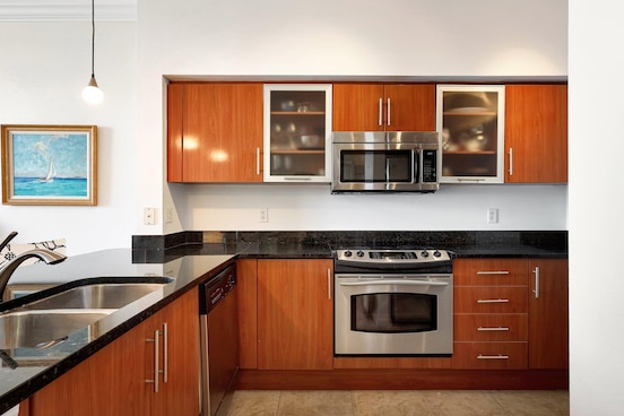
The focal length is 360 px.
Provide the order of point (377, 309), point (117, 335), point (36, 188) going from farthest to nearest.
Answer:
1. point (36, 188)
2. point (377, 309)
3. point (117, 335)

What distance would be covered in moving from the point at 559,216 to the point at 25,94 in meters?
4.45

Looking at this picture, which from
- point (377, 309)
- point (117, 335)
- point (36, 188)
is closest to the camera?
point (117, 335)

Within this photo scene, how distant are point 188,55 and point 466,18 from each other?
198 centimetres

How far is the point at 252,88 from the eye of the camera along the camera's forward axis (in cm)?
263

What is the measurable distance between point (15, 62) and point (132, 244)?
74.2 inches

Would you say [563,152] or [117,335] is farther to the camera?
[563,152]

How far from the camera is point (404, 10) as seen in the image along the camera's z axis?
255 centimetres

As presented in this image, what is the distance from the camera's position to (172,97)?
2.62 meters

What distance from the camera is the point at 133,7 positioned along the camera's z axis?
9.39 ft

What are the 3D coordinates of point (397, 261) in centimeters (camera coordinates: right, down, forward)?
(56, 35, 239)

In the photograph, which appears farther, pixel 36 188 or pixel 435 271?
pixel 36 188

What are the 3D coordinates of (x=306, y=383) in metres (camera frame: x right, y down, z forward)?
(-0.03, 1.17, 2.42)

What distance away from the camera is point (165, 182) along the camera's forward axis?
261cm

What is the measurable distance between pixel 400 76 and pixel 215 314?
200cm

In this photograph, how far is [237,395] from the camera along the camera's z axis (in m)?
2.37

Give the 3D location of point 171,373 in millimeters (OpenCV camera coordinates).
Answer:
(-539, 634, 1388)

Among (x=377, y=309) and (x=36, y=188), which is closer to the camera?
(x=377, y=309)

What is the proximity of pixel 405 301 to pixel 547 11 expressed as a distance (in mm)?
2269

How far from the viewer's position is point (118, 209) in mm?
2979

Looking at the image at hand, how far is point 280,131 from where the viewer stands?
2649 mm

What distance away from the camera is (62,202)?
9.62 ft

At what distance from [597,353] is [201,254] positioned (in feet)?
6.91
